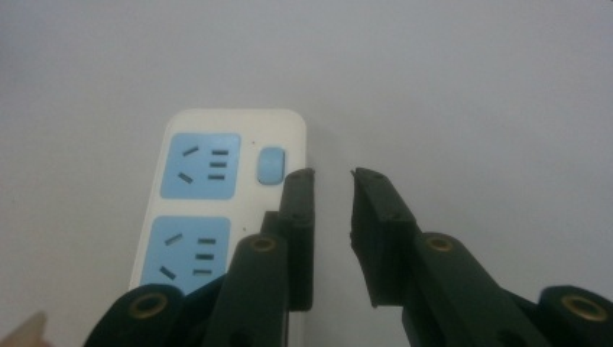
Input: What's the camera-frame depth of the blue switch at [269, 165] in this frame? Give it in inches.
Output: roughly 5.4 inches
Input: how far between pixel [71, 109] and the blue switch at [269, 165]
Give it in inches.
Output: roughly 5.9 inches
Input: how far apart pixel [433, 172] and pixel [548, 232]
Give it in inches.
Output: roughly 2.6 inches
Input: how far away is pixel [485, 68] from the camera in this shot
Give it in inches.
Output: roughly 8.1 inches
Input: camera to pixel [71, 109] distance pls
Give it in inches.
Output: roughly 7.7 inches
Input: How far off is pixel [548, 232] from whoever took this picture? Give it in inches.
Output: roughly 6.4 inches
